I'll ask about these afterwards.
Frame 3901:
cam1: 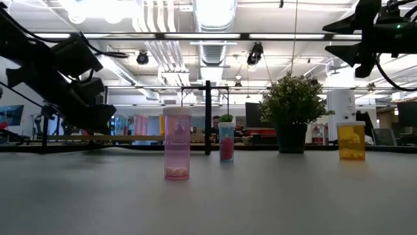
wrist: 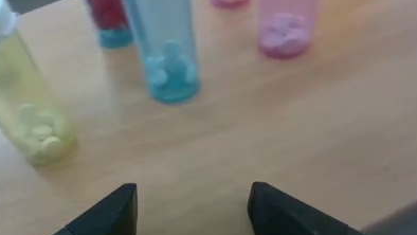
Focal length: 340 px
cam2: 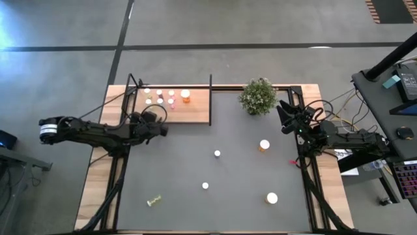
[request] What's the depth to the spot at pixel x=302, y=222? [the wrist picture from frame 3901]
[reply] 7.8 cm
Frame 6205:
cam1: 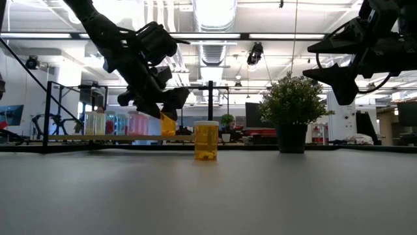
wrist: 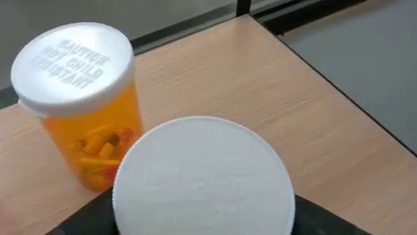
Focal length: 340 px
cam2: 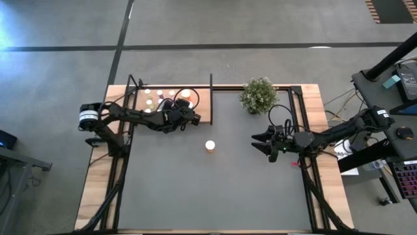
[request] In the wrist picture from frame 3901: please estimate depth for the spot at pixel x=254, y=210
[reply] 10.6 cm
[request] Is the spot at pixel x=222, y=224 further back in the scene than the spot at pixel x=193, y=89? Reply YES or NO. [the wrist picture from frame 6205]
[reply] NO
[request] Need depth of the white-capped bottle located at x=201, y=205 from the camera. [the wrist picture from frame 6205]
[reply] 7.6 cm
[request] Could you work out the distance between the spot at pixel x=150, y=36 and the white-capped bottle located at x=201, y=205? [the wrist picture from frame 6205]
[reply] 164.6 cm
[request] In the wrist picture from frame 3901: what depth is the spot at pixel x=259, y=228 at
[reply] 10.0 cm
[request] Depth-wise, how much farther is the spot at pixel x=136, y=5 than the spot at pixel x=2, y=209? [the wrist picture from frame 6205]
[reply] 167.3 cm
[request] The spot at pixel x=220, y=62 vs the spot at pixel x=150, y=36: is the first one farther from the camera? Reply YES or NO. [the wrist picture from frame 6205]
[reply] NO
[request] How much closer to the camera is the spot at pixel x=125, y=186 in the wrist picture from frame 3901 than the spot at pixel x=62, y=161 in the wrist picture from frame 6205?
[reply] 6.9 cm
